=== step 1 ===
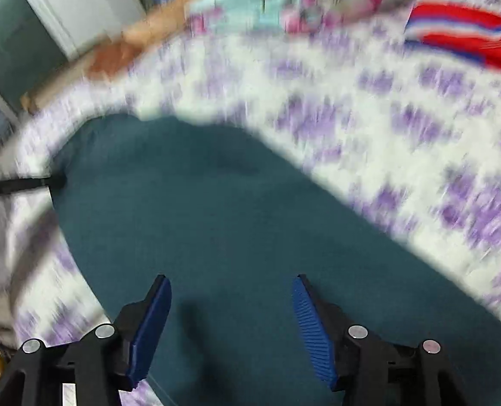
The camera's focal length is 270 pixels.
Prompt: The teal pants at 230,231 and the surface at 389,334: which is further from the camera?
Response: the teal pants at 230,231

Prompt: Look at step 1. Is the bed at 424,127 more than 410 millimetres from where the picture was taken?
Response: no

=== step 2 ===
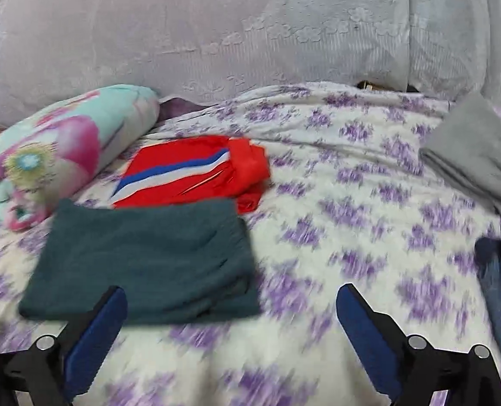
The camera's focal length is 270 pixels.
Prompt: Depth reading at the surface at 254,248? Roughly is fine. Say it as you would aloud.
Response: two hundred eighty-six millimetres

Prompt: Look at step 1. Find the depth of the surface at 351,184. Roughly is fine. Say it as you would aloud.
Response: one hundred seventy millimetres

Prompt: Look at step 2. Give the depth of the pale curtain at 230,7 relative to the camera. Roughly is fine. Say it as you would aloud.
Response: four hundred sixty-three millimetres

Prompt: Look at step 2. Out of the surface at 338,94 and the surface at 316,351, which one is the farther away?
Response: the surface at 338,94

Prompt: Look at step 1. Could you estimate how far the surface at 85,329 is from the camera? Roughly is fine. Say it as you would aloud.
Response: one hundred fifty-three millimetres

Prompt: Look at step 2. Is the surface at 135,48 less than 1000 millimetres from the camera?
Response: yes

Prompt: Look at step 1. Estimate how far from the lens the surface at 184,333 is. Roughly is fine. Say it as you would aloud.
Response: one hundred thirty millimetres

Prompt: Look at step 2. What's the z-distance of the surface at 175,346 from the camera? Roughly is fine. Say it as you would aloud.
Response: one hundred eighty-five millimetres

